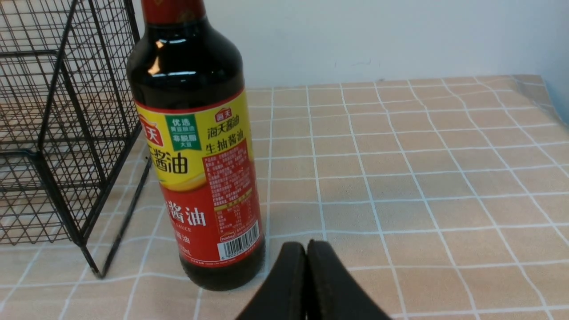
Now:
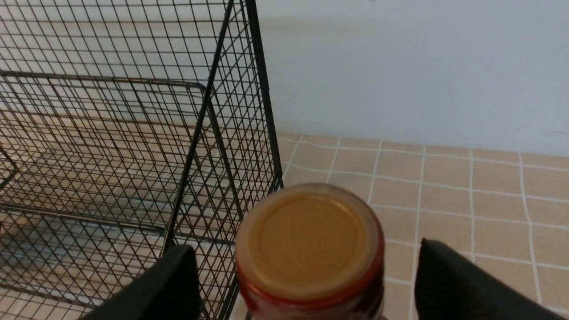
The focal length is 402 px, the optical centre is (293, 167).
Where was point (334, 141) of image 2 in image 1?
hidden
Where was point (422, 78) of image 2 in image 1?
[257, 26]
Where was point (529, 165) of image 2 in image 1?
[347, 87]
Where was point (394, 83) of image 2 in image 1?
[237, 33]
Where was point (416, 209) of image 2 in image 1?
[269, 121]
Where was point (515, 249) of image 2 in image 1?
[341, 130]
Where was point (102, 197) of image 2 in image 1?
out of view
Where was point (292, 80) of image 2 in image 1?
hidden
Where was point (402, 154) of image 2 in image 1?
[255, 94]
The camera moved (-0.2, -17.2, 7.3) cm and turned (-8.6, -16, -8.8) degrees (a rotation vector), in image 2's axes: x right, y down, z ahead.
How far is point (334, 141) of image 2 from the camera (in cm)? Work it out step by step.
In image 1: hidden, so can't triangulate
Depth: about 51.2 cm
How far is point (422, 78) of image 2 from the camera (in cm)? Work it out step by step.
In image 1: (257, 26)
Lens distortion: small
With the camera's turn undone = (257, 26) rotated by (8.6, 16, 8.8) degrees = (401, -46)
Shift in y = -46 - 78 = -124 px
Pixels from centre = -46 - 167 = -213 px
Depth = (focal length * move down - pixels from centre * move ahead) / shift = (402 * (-17.2) - (-213) * 7.3) / (-124) = (-6914.4 - (-1554.9)) / (-124) = -5359.5 / (-124) = 43.2 cm
